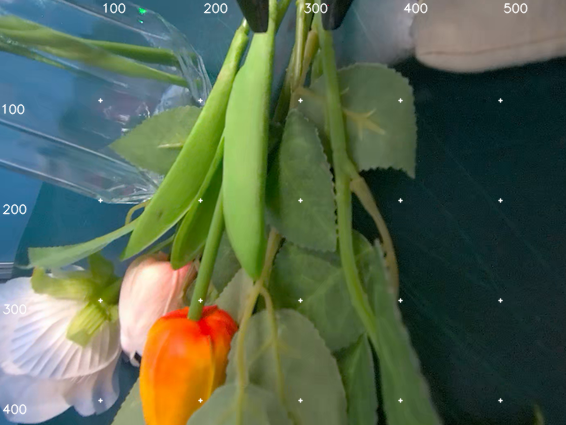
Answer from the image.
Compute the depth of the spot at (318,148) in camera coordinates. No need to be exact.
around 8 cm

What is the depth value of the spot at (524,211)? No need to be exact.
around 7 cm

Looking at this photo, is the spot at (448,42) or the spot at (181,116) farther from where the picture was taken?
the spot at (181,116)

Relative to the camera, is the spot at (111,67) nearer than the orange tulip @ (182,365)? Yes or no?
no

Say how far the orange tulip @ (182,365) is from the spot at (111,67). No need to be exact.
around 12 cm

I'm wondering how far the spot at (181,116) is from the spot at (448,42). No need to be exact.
around 10 cm

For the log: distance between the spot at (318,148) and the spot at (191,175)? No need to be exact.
around 5 cm

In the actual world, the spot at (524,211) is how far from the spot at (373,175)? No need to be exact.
around 4 cm

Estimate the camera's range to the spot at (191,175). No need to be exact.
around 10 cm

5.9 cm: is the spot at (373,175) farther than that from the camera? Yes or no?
yes

